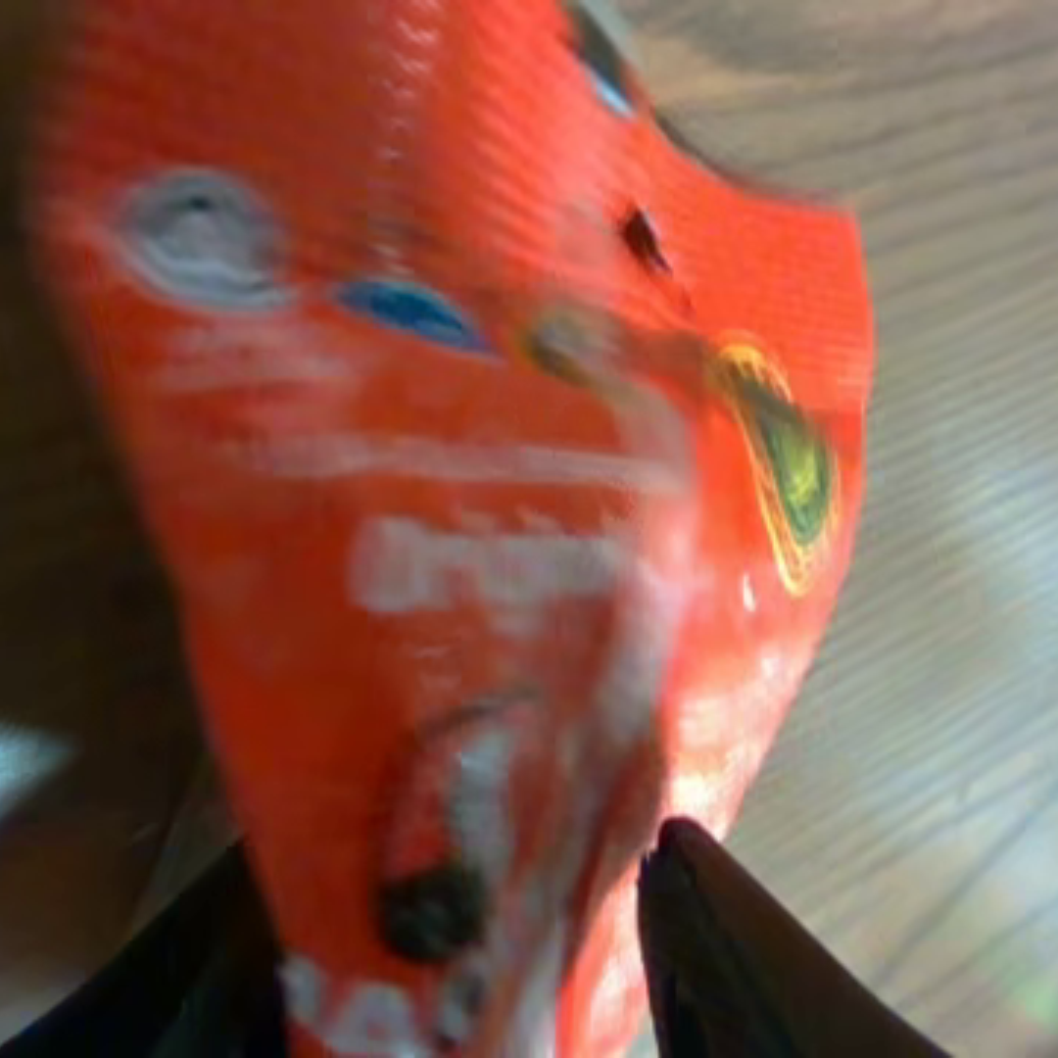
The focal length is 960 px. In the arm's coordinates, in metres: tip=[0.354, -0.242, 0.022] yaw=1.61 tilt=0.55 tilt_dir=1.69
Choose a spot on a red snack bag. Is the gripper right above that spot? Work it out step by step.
Red snack bag: at (477, 351)
Spot straight below the gripper: (458, 868)
Error right in the picture ≈ 0.010 m
Error up in the picture ≈ 0.048 m
Picture right, in the arm's axes = (cos(yaw), sin(yaw)) = (cos(1.61), sin(1.61)) = (-0.039, 0.999)
Picture up, in the arm's axes = (-sin(yaw), cos(yaw)) = (-0.999, -0.039)
Move = error right × picture right + error up × picture up = 0.010 × (-0.039, 0.999) + 0.048 × (-0.999, -0.039) = (-0.048, 0.008) m
Target = tip + move = (0.354, -0.242) + (-0.048, 0.008) = (0.306, -0.234) m
Distance to move = √((-0.048)² + 0.008²) = 0.049 m
Lined up (within 0.02 m)? 0.049 ≥ 0.02, so no
